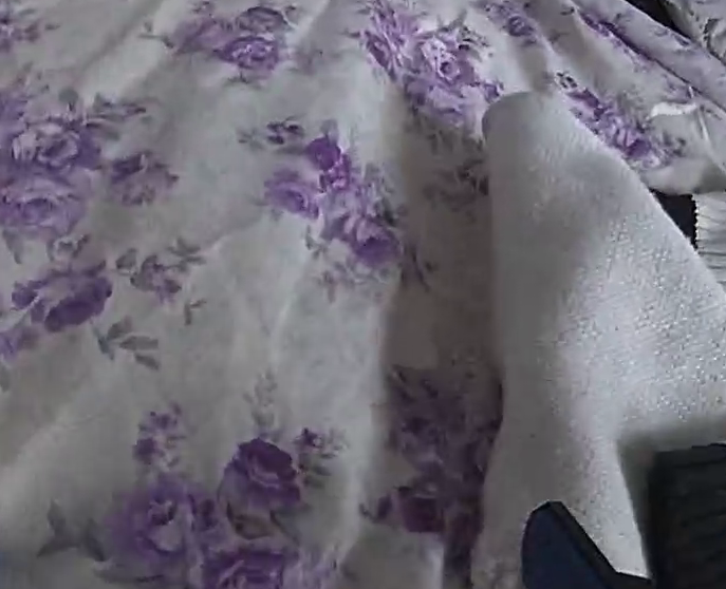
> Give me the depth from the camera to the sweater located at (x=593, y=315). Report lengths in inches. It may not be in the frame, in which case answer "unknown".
6.1
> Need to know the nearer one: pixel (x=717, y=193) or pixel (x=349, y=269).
pixel (x=349, y=269)
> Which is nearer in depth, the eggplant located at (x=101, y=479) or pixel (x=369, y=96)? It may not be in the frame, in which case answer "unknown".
unknown
